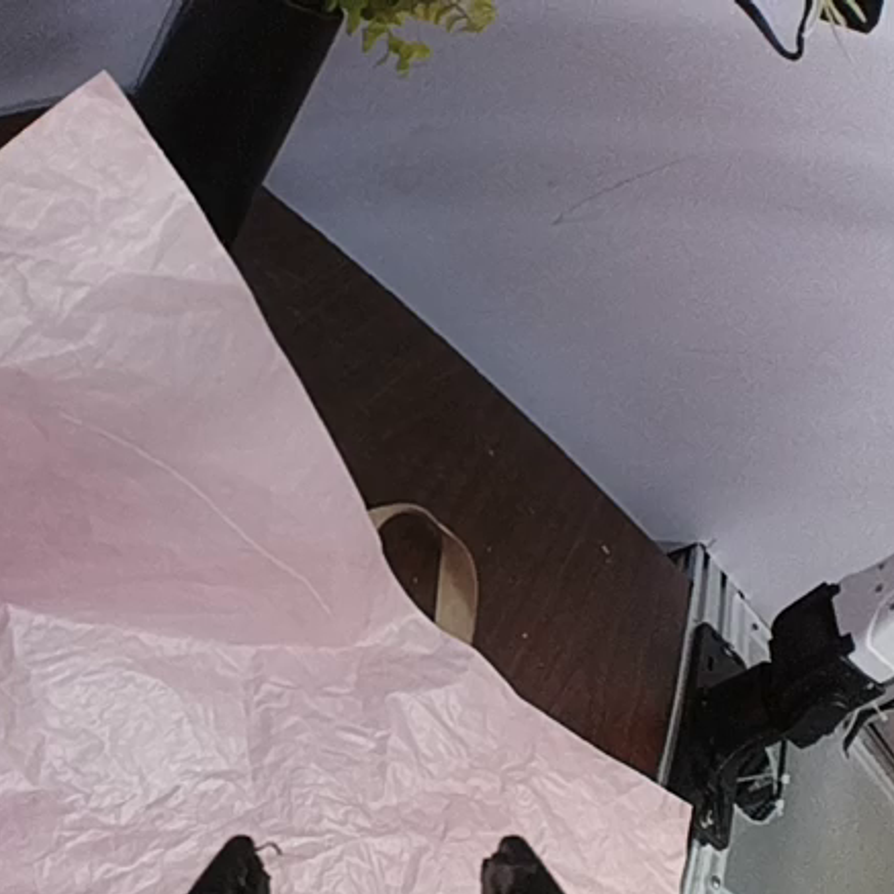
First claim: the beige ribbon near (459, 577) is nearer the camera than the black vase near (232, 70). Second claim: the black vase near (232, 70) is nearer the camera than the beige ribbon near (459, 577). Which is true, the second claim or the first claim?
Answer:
the second claim
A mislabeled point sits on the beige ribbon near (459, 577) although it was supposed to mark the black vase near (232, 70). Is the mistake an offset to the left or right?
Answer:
right
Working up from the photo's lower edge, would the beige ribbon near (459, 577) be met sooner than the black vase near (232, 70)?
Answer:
yes
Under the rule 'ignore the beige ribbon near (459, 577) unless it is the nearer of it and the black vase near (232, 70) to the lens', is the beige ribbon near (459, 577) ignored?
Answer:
yes
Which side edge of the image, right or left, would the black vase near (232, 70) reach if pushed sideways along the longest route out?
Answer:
right
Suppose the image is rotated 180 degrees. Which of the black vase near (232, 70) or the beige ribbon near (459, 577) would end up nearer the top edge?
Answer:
the beige ribbon
